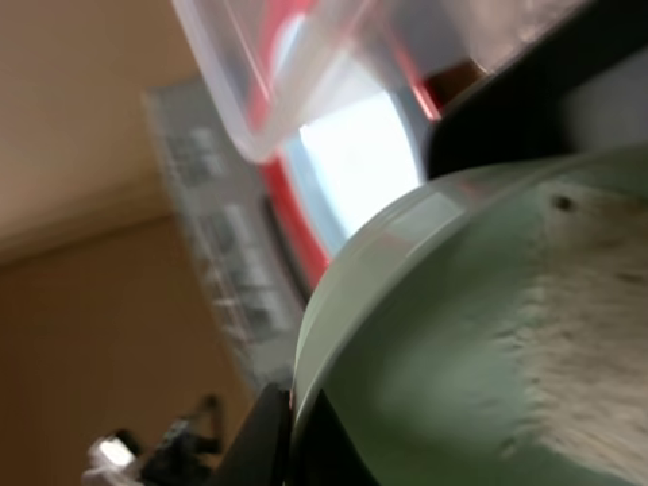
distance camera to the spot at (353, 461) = 2.4 inches
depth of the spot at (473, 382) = 5.6 inches
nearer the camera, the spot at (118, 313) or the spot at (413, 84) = The spot at (413, 84)
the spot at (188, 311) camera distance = 42.6 inches
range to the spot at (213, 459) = 20.1 inches
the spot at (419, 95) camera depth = 7.9 inches
